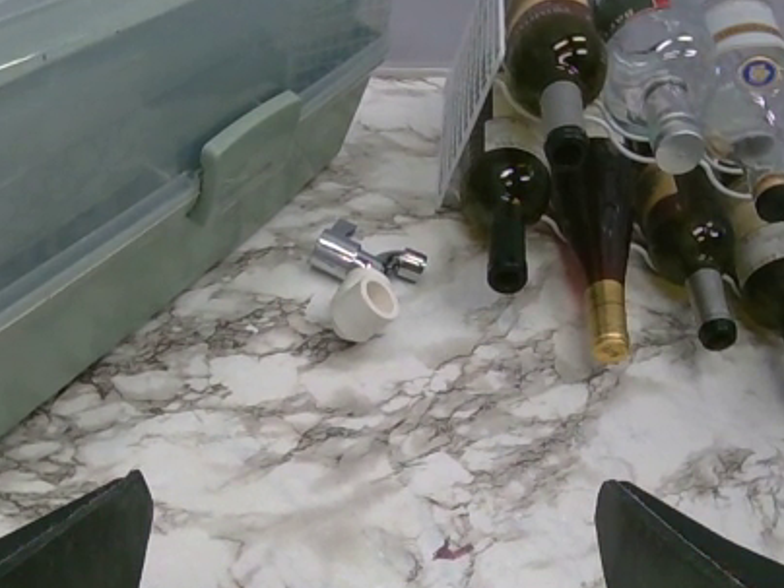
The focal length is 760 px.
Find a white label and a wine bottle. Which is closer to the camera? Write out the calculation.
White label: pixel (777, 241), depth ≈ 66.4 cm
Wine bottle: pixel (557, 57), depth ≈ 53.7 cm
Compare the depths: 53.7 < 66.4
Answer: wine bottle
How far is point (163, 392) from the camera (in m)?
0.461
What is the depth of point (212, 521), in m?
0.422
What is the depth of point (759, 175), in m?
0.576
